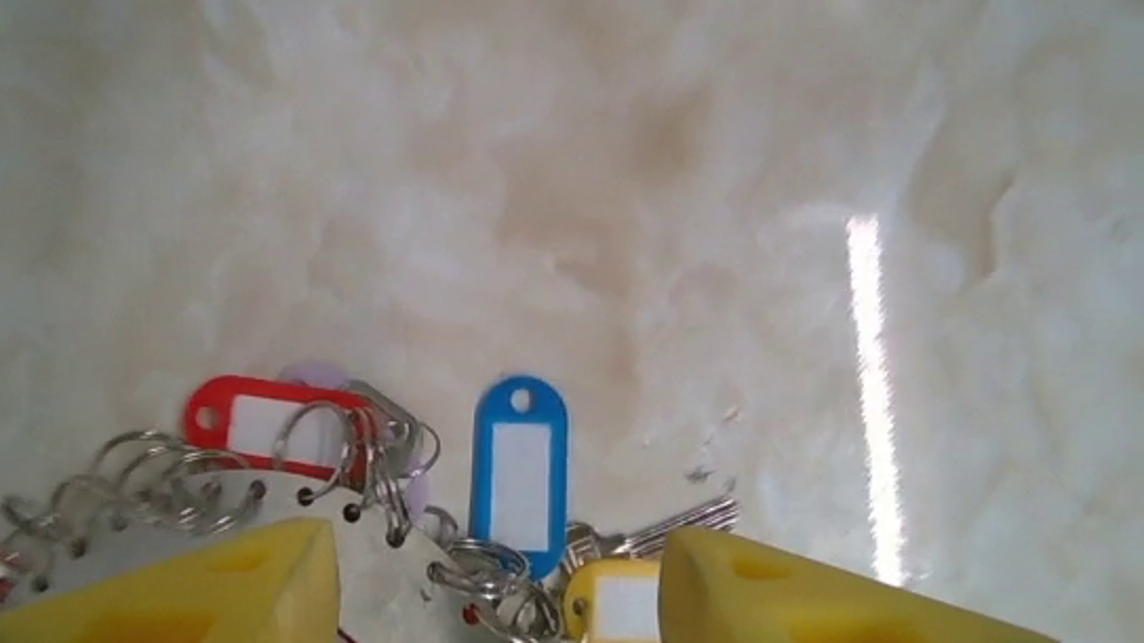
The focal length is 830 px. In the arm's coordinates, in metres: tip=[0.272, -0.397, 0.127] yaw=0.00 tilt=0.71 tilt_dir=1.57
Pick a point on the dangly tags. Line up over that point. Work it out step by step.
Dangly tags: at (517, 475)
Where the gripper would land: (499, 519)
Offset right in the picture ~ 0.005 m
Offset up in the picture ~ 0.011 m
Picture right, in the arm's axes = (cos(yaw), sin(yaw)) = (cos(0.00), sin(0.00)) = (1.000, 0.000)
Picture up, in the arm's axes = (-sin(yaw), cos(yaw)) = (0.000, 1.000)
Move = offset right * picture right + offset up * picture up = 0.005 * (1.000, 0.000) + 0.011 * (0.000, 1.000) = (0.005, 0.011) m
Goal = tip + move = (0.272, -0.397) + (0.005, 0.011) = (0.277, -0.386) m
Distance to move = sqrt(0.005**2 + 0.011**2) = 0.012 m
Already lined up (within 0.02 m)? 0.012 < 0.02, so yes
